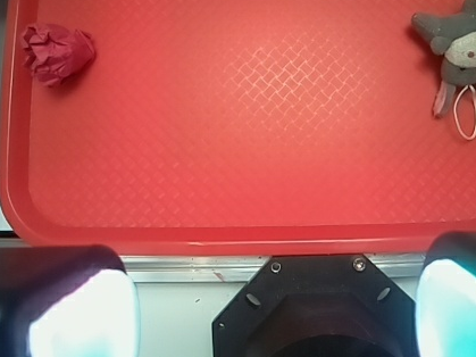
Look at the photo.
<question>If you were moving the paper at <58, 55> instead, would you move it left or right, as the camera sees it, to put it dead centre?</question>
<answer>Right</answer>
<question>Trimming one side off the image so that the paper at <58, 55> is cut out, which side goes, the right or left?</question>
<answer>Left</answer>
